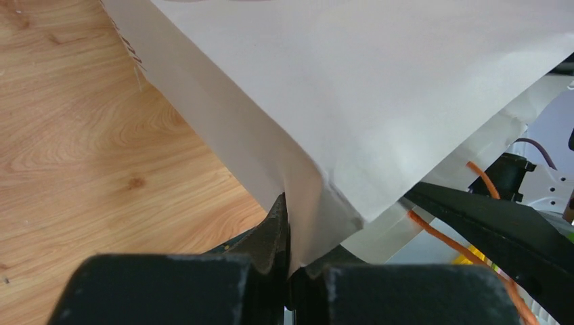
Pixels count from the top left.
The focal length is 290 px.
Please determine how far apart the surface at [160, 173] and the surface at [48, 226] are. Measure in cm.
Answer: Approximately 10.9 cm.
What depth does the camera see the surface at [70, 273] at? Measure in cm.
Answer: The surface at [70, 273] sits about 29.2 cm away.
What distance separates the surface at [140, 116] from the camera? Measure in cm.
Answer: 28.8 cm.
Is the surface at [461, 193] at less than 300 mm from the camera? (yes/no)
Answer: yes
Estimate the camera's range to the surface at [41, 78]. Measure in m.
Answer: 0.244 m.
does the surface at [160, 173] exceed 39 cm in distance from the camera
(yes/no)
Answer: no
